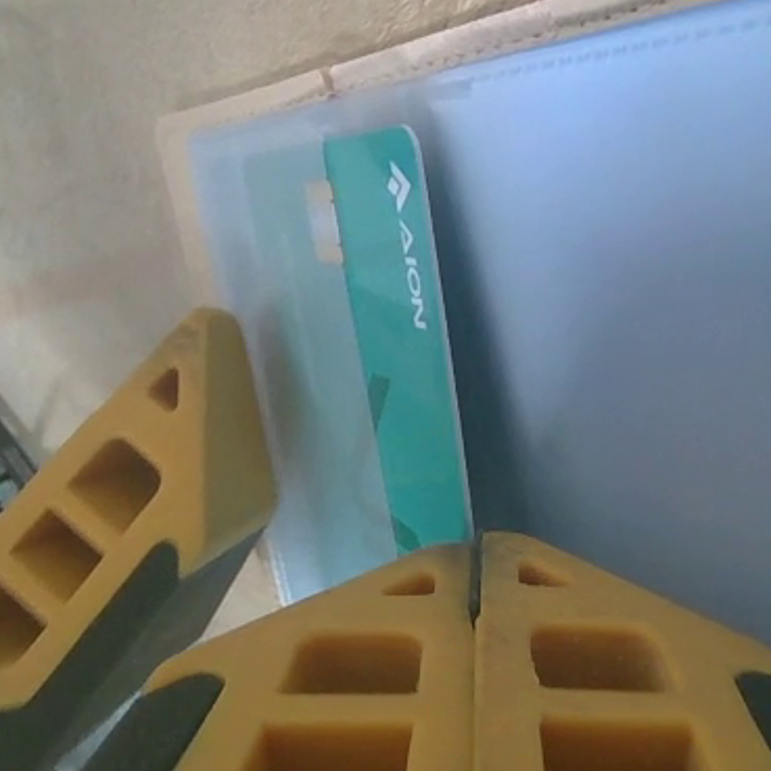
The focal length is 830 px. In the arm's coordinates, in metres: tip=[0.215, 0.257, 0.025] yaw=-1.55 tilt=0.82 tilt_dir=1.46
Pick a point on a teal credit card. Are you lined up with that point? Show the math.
Teal credit card: at (408, 391)
Where the gripper would land, going straight down: (551, 532)
Offset right in the picture ≈ -0.020 m
Offset up in the picture ≈ 0.014 m
Picture right, in the arm's axes = (cos(yaw), sin(yaw)) = (cos(-1.55), sin(-1.55)) = (0.021, -1.000)
Picture up, in the arm's axes = (-sin(yaw), cos(yaw)) = (1.000, 0.021)
Move = offset right × picture right + offset up × picture up = -0.020 × (0.021, -1.000) + 0.014 × (1.000, 0.021) = (0.014, 0.020) m
Target = tip + move = (0.215, 0.257) + (0.014, 0.020) = (0.229, 0.277) m
Distance to move = √(0.014² + 0.020²) = 0.024 m
Lined up (within 0.02 m)? 0.024 ≥ 0.02, so no
